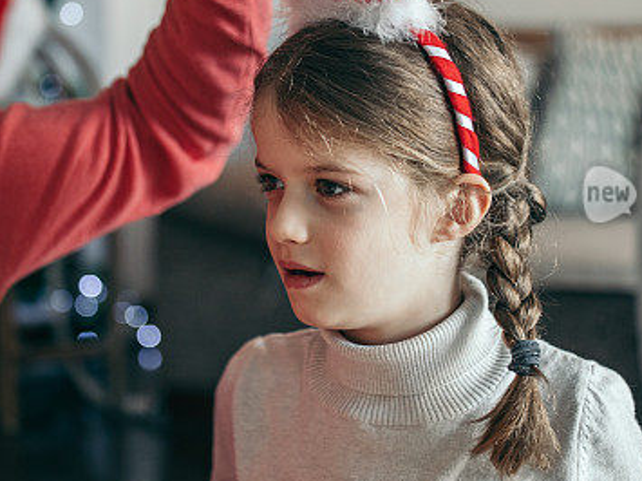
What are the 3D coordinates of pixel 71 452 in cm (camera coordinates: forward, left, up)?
(262, 60, -51)

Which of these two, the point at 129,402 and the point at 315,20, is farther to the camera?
the point at 129,402

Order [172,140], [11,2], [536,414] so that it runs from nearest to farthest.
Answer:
[536,414]
[172,140]
[11,2]

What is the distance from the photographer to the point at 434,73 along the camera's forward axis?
2.61ft

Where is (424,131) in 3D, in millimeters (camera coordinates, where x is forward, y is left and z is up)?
(790, -74, 79)

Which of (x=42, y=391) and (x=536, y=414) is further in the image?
(x=42, y=391)

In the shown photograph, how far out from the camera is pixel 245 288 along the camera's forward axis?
2.40 m

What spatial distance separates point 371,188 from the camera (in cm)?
79

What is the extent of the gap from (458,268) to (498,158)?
0.10m

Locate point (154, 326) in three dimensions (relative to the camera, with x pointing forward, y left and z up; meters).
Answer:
(2.96, 0.45, -0.23)

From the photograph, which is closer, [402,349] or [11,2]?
[402,349]

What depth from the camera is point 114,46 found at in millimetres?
2723

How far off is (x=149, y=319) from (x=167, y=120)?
2014 mm

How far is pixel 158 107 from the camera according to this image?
1.04 m

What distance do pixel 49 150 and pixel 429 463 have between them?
1.53 ft

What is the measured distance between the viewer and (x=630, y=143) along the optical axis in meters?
0.97

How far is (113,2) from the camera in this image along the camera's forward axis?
9.02 ft

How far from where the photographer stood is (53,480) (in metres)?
2.46

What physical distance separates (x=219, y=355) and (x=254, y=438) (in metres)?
1.56

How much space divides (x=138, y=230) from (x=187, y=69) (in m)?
2.09

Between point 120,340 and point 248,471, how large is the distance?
197 cm

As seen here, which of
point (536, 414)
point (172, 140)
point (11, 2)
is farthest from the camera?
point (11, 2)

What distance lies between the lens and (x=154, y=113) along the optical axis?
3.41 ft
